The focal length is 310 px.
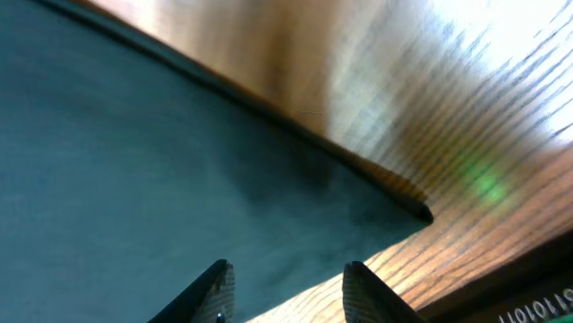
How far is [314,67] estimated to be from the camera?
8.3cm

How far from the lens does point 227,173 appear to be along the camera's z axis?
0.361 feet

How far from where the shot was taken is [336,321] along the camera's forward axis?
195mm

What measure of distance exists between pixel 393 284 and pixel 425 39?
126mm

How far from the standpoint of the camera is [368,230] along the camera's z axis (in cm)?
12.9

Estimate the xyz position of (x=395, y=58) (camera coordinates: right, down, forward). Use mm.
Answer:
(28, -27, 80)

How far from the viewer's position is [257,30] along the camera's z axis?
78 millimetres

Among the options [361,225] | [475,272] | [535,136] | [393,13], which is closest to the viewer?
[393,13]

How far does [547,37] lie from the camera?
7.5 centimetres

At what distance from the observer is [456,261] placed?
5.59 inches

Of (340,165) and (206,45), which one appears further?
(340,165)

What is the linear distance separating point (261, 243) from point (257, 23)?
9.4cm

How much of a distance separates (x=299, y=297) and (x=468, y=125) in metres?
0.130

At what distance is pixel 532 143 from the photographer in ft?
0.313

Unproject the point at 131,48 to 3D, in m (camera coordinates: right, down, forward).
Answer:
(-0.041, -0.030, 0.082)

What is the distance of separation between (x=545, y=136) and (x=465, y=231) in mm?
49

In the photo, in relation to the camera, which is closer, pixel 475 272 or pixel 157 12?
pixel 157 12

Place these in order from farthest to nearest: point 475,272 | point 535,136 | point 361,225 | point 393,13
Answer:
1. point 475,272
2. point 361,225
3. point 535,136
4. point 393,13

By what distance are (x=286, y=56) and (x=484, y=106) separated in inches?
2.30

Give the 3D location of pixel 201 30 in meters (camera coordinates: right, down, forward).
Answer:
(-0.022, -0.033, 0.078)

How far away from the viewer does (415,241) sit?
0.436 ft

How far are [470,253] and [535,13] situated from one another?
0.104 metres
